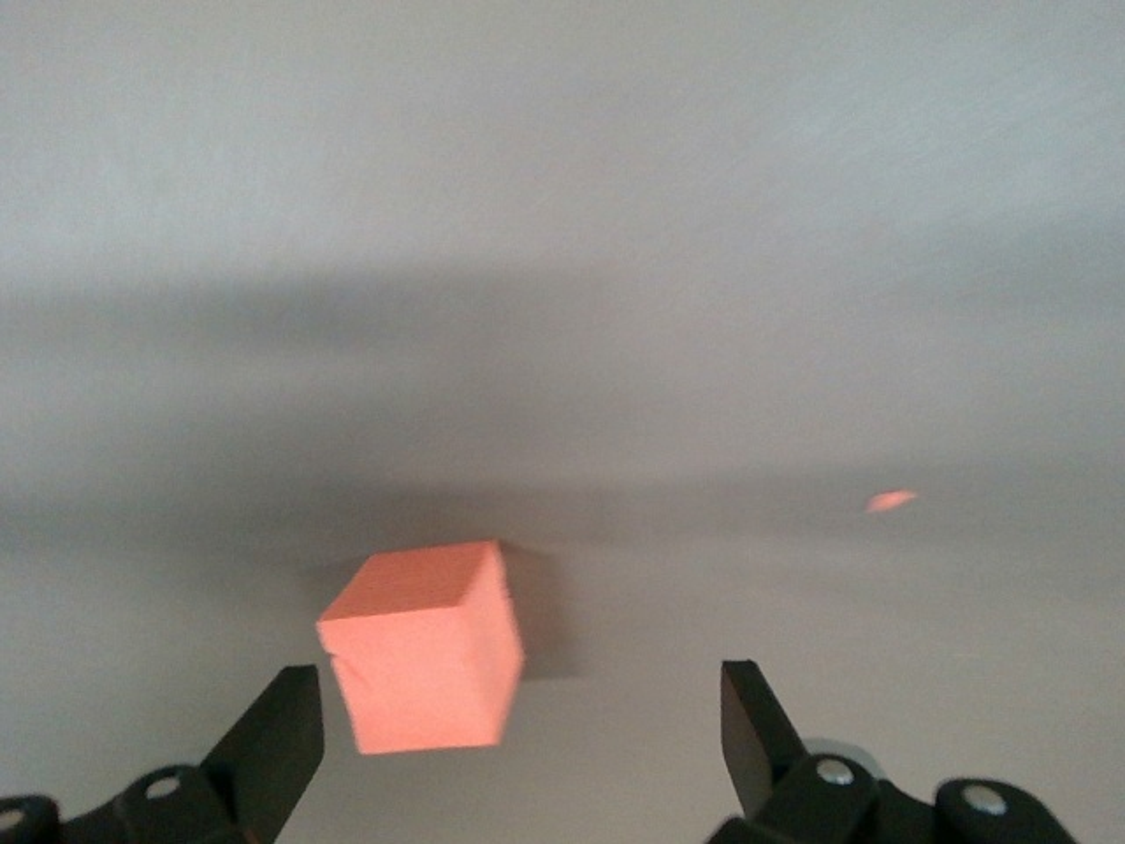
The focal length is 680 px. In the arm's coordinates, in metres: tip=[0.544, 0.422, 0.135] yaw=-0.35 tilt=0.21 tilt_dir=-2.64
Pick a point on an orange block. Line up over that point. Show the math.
Orange block: pixel (419, 637)
Going straight down, the gripper lands at: (582, 478)
Error right in the image ≈ -0.050 m
Error up in the image ≈ -0.035 m
Image right, in the arm's axes = (cos(yaw), sin(yaw)) = (cos(-0.35), sin(-0.35)) = (0.939, -0.343)
Image up, in the arm's axes = (-sin(yaw), cos(yaw)) = (0.343, 0.939)
Move = error right × image right + error up × image up = -0.050 × (0.939, -0.343) + (-0.035) × (0.343, 0.939) = (-0.059, -0.016) m
New position = tip + move = (0.544, 0.422) + (-0.059, -0.016) = (0.485, 0.406) m
Distance to move = √((-0.059)² + (-0.016)²) = 0.061 m
Lined up before moving (within 0.02 m)? 0.061 ≥ 0.02, so no
